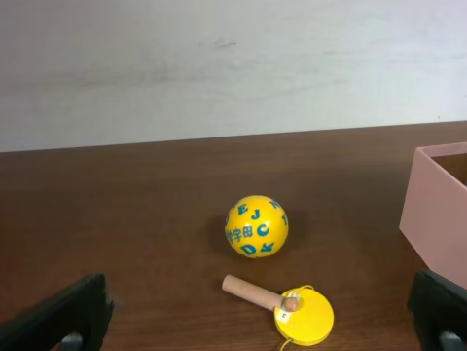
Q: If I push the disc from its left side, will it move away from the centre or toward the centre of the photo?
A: away from the centre
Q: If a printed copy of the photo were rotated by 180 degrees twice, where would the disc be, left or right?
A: right
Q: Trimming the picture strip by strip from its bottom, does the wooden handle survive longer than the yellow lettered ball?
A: no
